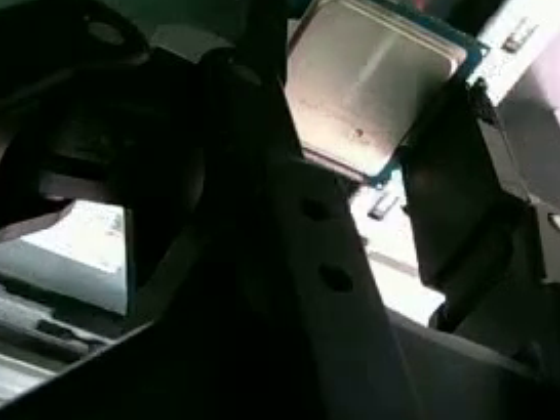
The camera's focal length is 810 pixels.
Depth comparison of the cpu at pixel <353, 68> and the point at <505, 302>: the farther is the cpu at pixel <353, 68>.
Depth comparison of the point at <396, 66> and the point at <23, 50>: the farther is the point at <396, 66>.
Depth comparison of the point at <433, 224> and the point at <360, 300>: the farther is the point at <433, 224>.
Depth comparison of the point at <146, 296> and the point at <300, 99>: the farther is the point at <300, 99>.
The point at <396, 66> lies at a distance from the cpu at pixel <353, 68> of about 0.8 centimeters.
The point at <300, 99> and the point at <23, 50> sit about 5.9 centimeters from each other.
The 3D distance between the point at <505, 302> and the point at <433, 224> comes to 2.8 centimeters.
